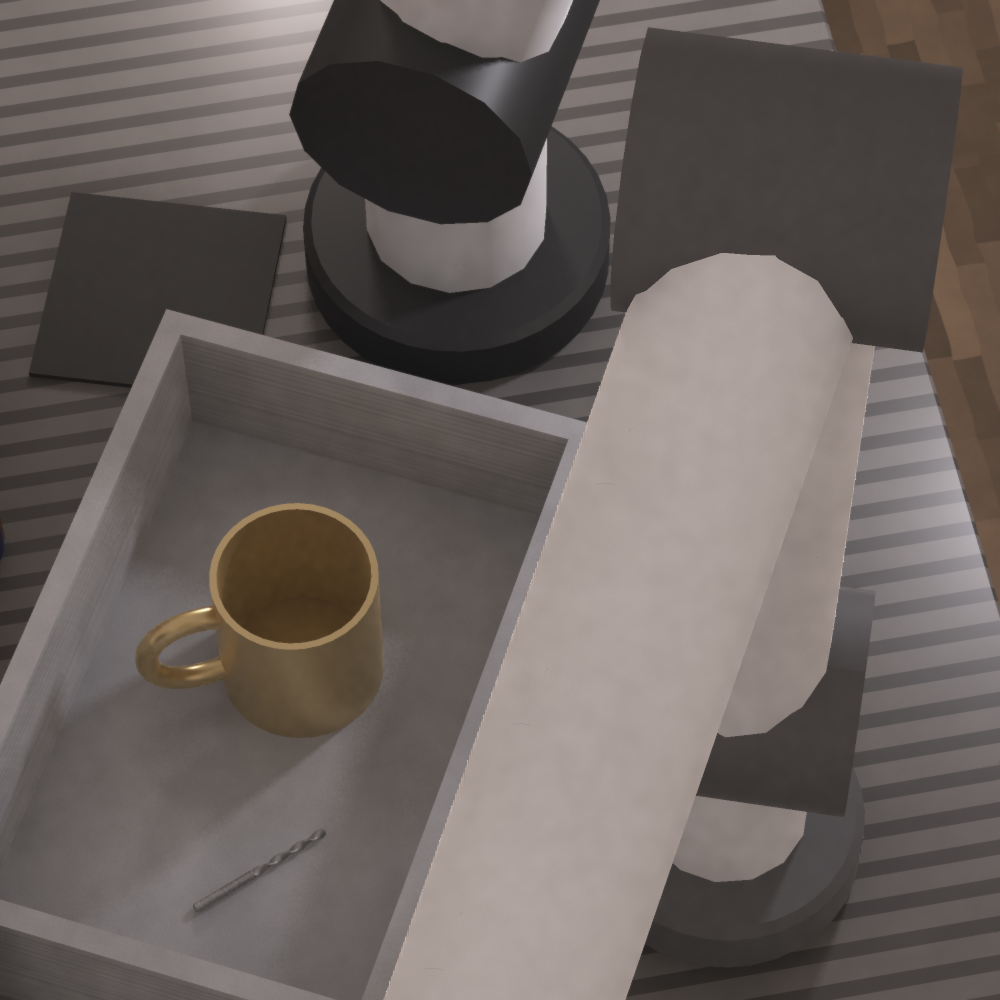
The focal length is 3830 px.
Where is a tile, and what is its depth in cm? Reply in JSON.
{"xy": [146, 278], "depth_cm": 178.9}
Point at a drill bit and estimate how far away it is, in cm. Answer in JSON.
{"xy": [255, 872], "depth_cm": 162.7}
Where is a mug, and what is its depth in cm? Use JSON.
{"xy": [285, 600], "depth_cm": 169.5}
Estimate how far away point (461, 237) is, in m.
1.710
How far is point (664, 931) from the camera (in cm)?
159.0
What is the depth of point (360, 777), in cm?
165.4
